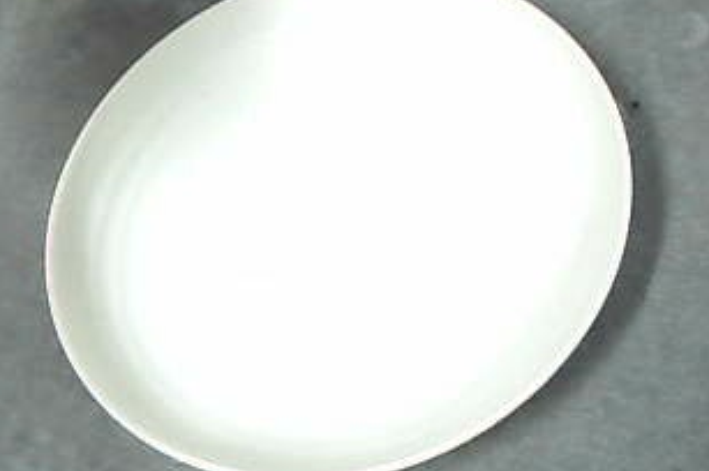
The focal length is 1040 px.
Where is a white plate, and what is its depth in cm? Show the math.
Pixel: (336, 227)
Endpoints: (70, 358), (607, 90)
Size in the image = √((607 - 70)² + (358 - 90)²) = 600 px
Real size ≈ 19.9 cm
Depth = focal length × real size / size in the image = 1040 × 19.9 / 600 = 34.5 cm
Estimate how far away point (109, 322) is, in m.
0.374
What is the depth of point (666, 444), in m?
0.313
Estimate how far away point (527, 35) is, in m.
0.359
